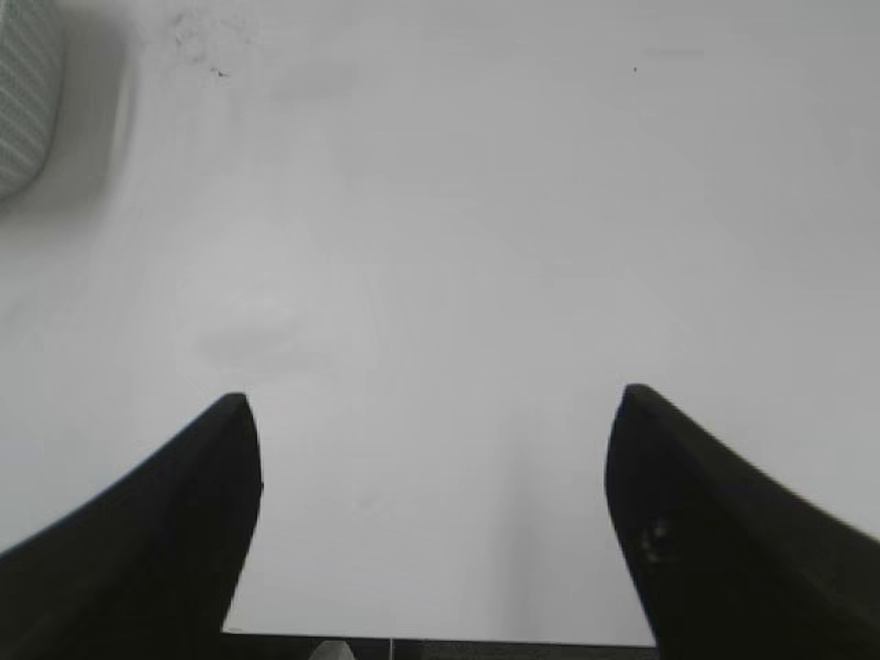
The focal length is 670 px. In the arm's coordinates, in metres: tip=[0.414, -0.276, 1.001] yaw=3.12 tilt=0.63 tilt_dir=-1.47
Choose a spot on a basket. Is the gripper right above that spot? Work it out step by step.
Basket: at (21, 96)
Going straight down, the gripper lands at: (468, 440)
Error right in the picture ≈ -0.218 m
Error up in the picture ≈ 0.170 m
Picture right, in the arm's axes = (cos(yaw), sin(yaw)) = (cos(3.12), sin(3.12)) = (-1.000, 0.022)
Picture up, in the arm's axes = (-sin(yaw), cos(yaw)) = (-0.022, -1.000)
Move = error right × picture right + error up × picture up = -0.218 × (-1.000, 0.022) + 0.170 × (-0.022, -1.000) = (0.214, -0.175) m
Goal = tip + move = (0.414, -0.276) + (0.214, -0.175) = (0.628, -0.451) m
Distance to move = √(0.214² + (-0.175)²) = 0.276 m
Lined up (within 0.02 m)? 0.276 ≥ 0.02, so no
